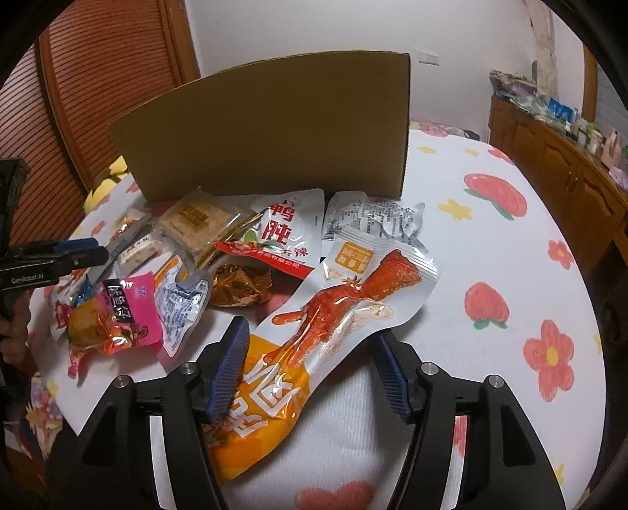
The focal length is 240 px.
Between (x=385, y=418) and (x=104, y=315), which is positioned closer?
(x=385, y=418)

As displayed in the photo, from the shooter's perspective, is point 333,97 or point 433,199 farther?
point 433,199

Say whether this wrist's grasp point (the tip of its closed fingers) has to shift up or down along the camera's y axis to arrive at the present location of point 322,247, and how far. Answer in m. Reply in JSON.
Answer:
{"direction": "up", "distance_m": 0.045}

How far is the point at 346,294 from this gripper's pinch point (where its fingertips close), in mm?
27

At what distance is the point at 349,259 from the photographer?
14.7 centimetres

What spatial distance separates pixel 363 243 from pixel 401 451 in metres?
0.12

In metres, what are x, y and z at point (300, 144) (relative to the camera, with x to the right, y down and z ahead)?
(-0.006, -0.090, 0.175)

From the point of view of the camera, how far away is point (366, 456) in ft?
0.27

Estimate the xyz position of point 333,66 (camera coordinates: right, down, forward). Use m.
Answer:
(0.016, -0.126, 0.119)

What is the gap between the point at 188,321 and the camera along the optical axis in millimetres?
125

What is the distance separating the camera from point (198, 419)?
56 mm

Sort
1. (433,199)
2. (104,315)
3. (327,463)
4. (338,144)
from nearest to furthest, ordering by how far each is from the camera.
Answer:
(327,463), (104,315), (338,144), (433,199)

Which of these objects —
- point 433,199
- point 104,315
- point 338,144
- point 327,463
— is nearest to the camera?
point 327,463

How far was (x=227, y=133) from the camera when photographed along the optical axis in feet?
0.57

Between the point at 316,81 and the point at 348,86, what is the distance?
2.2 centimetres

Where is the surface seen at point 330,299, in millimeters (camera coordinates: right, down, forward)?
(11, 20, 121)

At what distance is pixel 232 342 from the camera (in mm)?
91

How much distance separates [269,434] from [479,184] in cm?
27.9

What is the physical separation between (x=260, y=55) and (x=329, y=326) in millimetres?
2235

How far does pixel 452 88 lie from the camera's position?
1.33m

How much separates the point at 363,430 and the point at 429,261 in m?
0.09

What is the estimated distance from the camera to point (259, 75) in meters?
0.13

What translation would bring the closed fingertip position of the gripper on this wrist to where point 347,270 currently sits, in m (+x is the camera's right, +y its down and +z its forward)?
(0.022, -0.030, 0.012)

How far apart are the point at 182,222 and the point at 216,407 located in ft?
0.53

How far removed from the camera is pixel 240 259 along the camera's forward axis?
150 mm

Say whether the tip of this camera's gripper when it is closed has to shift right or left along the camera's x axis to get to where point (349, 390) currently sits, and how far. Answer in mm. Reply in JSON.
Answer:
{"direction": "right", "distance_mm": 19}

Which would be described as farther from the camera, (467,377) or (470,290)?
(470,290)
